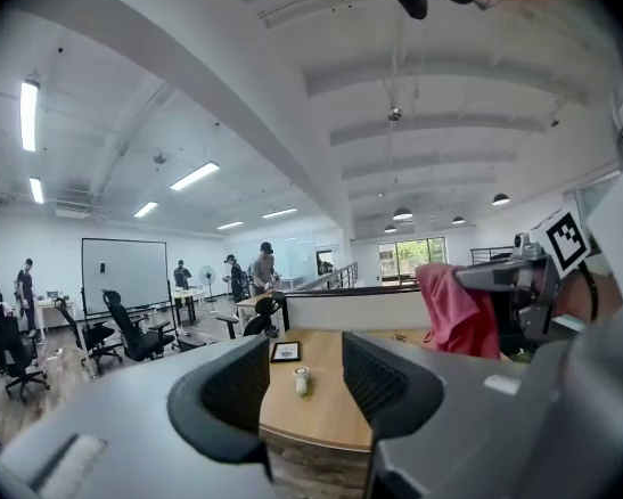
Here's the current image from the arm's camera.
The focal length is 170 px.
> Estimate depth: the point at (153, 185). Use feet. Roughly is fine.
11
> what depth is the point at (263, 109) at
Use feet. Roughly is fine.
3
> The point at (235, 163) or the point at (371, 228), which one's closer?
point at (235, 163)
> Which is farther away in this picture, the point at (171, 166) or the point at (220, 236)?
point at (220, 236)
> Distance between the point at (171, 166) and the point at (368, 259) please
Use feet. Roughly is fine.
21
